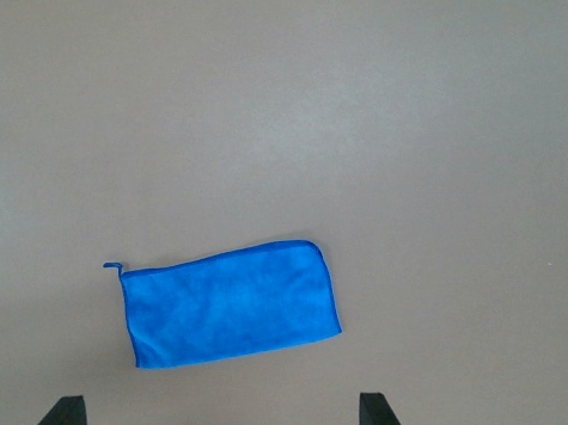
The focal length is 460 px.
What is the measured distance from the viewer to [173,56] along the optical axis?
2.081 feet

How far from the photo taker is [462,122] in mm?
656

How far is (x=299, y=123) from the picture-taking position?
64.6 cm

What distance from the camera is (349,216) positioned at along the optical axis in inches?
25.79

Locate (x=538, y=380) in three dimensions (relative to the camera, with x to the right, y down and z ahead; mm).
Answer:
(367, 243, 677)

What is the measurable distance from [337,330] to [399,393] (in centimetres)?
13.2

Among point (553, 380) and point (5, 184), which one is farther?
point (553, 380)

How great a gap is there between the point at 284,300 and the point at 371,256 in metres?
0.14

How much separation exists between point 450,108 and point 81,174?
519 millimetres

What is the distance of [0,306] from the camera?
0.64m

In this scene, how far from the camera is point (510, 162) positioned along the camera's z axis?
0.66 meters

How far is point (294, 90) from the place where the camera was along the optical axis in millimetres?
643

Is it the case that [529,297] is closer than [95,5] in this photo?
No

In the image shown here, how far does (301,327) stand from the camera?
0.66 meters

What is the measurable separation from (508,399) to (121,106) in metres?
0.69

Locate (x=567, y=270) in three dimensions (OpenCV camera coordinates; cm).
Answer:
(39.9, 8.3, 67.2)

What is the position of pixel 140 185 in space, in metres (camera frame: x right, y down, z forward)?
(-0.202, -0.038, 0.641)

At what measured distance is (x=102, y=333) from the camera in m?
0.65

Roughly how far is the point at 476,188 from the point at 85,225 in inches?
21.69

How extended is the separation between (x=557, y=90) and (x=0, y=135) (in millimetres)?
773
